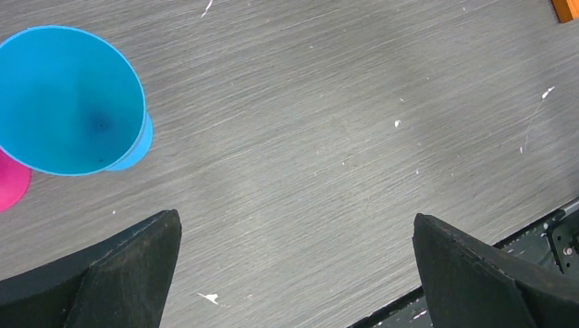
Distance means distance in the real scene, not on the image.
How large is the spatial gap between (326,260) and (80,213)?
0.251 metres

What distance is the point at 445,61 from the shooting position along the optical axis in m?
0.479

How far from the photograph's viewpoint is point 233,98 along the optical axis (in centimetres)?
41.2

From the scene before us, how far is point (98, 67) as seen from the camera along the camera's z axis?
26.9cm

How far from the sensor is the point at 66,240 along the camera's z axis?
0.371m

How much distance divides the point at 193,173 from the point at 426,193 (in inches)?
10.60

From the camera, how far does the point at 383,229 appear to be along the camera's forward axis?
1.495ft

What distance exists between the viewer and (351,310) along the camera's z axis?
445mm

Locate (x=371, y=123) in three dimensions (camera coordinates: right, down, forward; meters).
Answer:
(0.093, -0.046, 0.452)

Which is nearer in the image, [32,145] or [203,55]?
[32,145]

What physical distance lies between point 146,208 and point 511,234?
0.446 metres

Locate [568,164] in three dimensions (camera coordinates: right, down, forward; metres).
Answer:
(0.381, 0.001, 0.529)

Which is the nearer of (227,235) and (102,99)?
(102,99)

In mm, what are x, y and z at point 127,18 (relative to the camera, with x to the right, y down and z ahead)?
(-155, -139, 387)

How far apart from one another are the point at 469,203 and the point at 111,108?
0.411 metres

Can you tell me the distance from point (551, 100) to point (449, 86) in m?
0.162

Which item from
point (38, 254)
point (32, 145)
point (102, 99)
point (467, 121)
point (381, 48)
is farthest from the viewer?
point (467, 121)

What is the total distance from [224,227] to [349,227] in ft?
0.452

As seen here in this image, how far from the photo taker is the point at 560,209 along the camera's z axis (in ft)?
1.725

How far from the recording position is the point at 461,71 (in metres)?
0.484

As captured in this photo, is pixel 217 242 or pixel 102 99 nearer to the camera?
pixel 102 99

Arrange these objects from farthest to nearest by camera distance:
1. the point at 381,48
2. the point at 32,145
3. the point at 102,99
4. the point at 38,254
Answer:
the point at 381,48
the point at 38,254
the point at 102,99
the point at 32,145

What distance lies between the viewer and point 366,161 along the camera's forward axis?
0.451 meters
